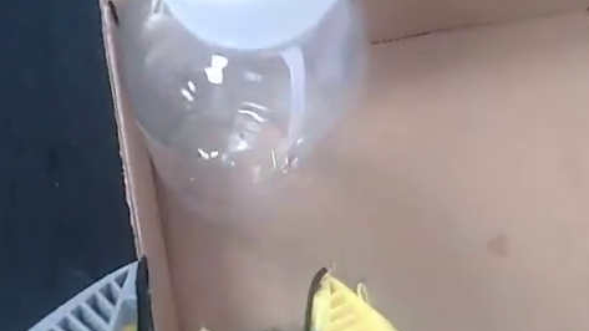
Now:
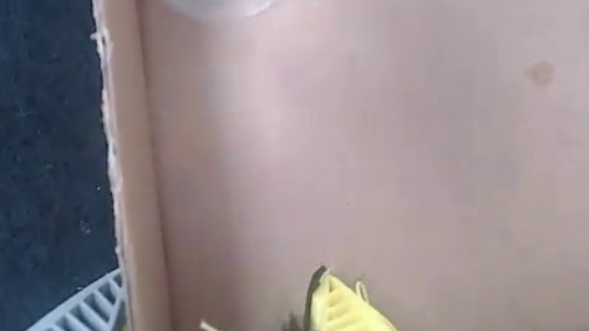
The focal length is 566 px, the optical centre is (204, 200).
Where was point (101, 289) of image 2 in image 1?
on the gripper
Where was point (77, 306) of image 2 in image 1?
on the gripper
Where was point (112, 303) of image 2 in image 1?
on the gripper
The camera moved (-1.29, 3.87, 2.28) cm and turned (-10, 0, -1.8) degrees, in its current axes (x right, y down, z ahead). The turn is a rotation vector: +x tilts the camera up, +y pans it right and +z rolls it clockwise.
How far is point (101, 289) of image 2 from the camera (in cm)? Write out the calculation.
In image 1: it moves with the camera, so can't triangulate
Depth by eye ≈ 11.6 cm
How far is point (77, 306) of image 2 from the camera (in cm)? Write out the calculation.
In image 1: it moves with the camera, so can't triangulate
Depth by eye ≈ 10.9 cm
